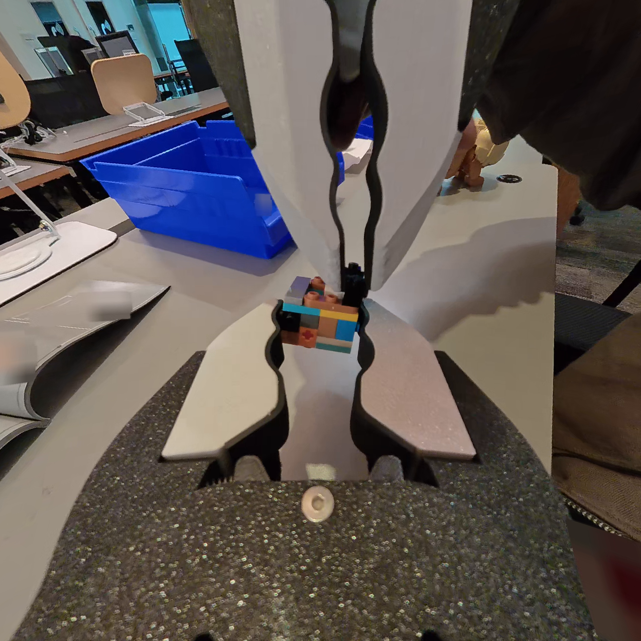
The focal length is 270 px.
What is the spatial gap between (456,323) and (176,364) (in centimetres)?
25.5

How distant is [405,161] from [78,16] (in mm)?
8379

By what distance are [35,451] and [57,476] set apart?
34mm

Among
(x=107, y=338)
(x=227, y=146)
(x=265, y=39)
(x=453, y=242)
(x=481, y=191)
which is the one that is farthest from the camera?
(x=227, y=146)

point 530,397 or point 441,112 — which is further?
point 530,397

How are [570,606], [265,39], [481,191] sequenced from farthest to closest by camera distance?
[481,191], [265,39], [570,606]

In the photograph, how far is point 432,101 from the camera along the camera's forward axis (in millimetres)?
78

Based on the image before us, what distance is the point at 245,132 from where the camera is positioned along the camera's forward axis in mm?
83

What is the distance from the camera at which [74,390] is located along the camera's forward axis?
233 mm

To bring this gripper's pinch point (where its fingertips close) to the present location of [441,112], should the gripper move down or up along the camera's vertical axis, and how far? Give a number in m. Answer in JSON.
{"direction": "up", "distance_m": 0.052}

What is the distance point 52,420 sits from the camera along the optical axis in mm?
215

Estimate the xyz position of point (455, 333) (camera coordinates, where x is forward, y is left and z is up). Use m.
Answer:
(0.235, -0.118, -0.011)

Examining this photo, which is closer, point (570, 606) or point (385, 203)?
point (570, 606)

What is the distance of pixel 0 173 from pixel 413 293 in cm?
57.8

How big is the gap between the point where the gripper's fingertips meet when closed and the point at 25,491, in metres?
0.235

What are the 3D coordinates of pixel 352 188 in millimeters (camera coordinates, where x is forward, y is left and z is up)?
(466, -56, 229)

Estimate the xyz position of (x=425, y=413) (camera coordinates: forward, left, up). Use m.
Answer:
(0.071, -0.028, -0.024)

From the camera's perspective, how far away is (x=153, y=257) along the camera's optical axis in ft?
1.219

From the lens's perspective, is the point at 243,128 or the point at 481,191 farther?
the point at 481,191

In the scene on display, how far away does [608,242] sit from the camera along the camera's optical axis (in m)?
1.558

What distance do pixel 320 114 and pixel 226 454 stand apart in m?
0.097

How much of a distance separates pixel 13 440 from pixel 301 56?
12.29 inches

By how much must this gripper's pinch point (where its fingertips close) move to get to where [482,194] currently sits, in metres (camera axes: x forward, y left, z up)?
(0.257, -0.242, 0.178)

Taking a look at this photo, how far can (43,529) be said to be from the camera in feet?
0.539

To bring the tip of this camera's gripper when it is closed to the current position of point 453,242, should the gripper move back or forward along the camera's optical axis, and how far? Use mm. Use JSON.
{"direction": "forward", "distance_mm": 183}

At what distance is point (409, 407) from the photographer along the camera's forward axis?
7.3cm

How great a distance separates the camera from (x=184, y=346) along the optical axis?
0.839 feet
